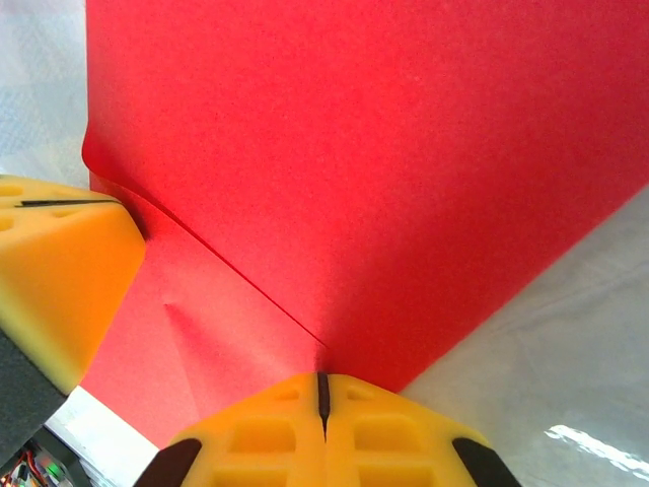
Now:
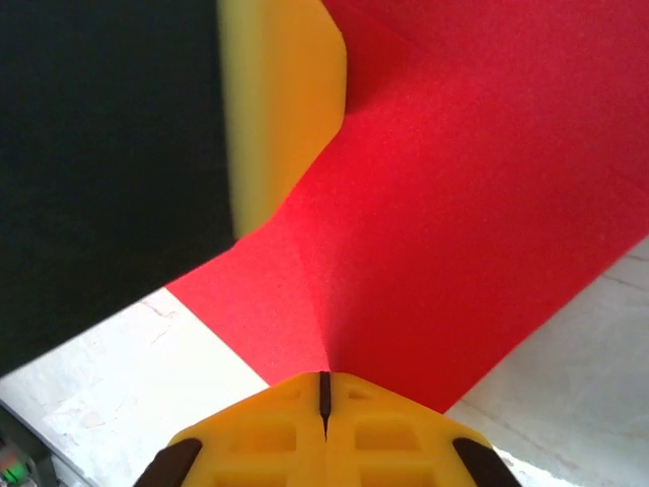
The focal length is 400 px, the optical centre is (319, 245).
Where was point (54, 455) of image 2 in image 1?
[81, 459]
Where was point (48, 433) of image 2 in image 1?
[73, 444]
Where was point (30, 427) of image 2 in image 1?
[60, 437]
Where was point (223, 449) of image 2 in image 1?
on the gripper
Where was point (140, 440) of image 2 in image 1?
[136, 461]
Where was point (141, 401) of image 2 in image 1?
[130, 435]
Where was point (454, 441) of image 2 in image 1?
on the gripper
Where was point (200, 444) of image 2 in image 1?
on the gripper
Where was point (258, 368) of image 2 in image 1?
hidden
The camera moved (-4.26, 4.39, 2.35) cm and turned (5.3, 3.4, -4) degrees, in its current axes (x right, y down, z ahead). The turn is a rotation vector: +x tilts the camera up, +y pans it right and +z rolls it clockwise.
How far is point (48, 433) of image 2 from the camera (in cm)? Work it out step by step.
In image 1: (73, 444)
Lens distortion: small
With the camera's turn undone = (73, 444) rotated by (-5.3, -3.4, 4) degrees = (9, 482)
Shift in y = 482 − 433 = 49 px
Pixels from centre = 482 − 245 = 237 px
Depth = (focal length × move down − pixels from centre × move ahead) / shift = (400 × 4.39 − 237 × 2.35) / 49 = (1756 − 556.95) / 49 = 1199.05 / 49 = 24.5 cm
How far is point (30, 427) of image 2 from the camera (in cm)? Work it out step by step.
In image 1: (60, 437)
Lens distortion: small
With the camera's turn undone = (60, 437) rotated by (-5.3, -3.4, 4) degrees = (-5, 473)
Shift in y = 473 − 427 = 46 px
Pixels from centre = 473 − 245 = 228 px
Depth = (focal length × move down − pixels from centre × move ahead) / shift = (400 × 4.39 − 228 × 2.35) / 46 = (1756 − 535.8) / 46 = 1220.2 / 46 = 26.5 cm
